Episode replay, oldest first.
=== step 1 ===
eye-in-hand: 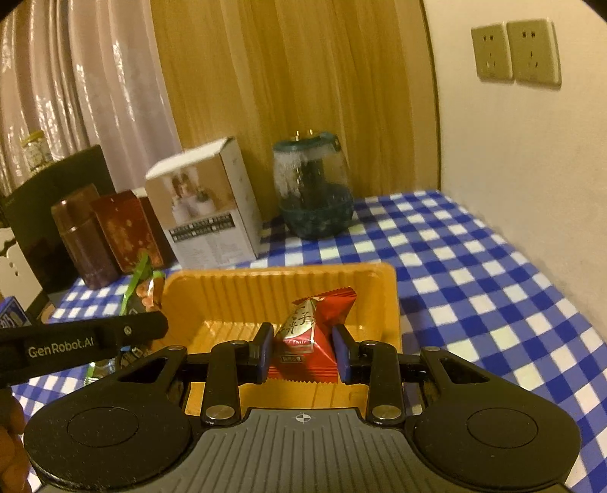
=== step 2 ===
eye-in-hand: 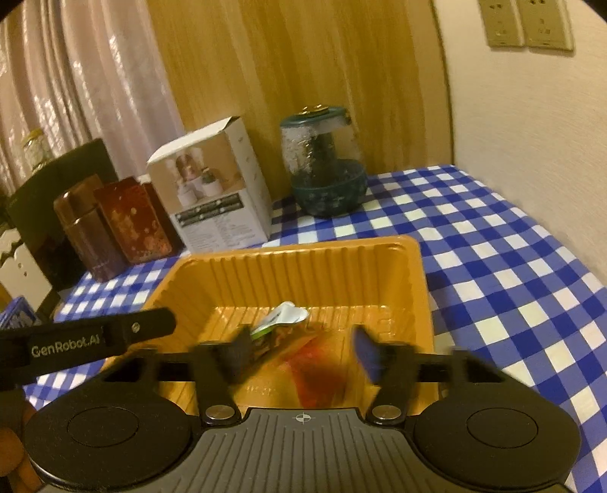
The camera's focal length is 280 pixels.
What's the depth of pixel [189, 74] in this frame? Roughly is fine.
0.39 m.
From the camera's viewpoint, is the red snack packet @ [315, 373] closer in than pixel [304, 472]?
No.
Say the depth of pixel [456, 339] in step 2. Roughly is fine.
0.22 m.
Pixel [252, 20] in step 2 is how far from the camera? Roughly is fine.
0.34 m.
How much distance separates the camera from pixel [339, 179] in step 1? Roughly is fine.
0.42 m.
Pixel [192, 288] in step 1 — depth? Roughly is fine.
0.34 m.
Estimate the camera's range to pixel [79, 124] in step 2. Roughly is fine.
1.01 m.
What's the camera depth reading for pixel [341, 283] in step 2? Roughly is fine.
0.28 m.
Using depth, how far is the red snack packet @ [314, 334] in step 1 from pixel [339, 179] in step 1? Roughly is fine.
0.33 m.
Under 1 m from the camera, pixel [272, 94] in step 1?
Yes.
